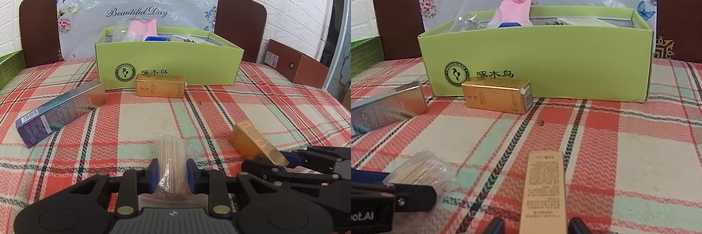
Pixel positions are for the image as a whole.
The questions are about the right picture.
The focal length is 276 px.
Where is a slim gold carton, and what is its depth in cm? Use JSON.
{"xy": [544, 198], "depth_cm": 13.5}
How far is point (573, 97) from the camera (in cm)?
30.6
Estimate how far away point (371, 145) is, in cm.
26.7
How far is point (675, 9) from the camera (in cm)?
37.9
